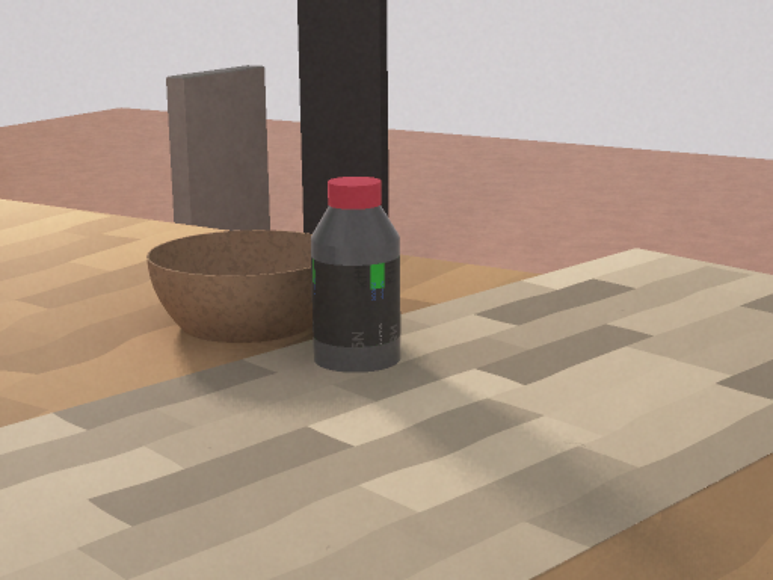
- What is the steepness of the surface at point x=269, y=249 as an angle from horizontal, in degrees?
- about 78 degrees
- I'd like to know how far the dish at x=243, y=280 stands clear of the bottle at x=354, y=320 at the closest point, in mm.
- about 16mm
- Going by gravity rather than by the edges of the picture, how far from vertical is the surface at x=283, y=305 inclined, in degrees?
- about 20 degrees
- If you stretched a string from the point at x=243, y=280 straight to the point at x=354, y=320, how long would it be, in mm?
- about 77mm
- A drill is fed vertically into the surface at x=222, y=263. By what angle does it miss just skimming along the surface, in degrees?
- about 19 degrees
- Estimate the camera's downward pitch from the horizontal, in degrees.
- about 15 degrees
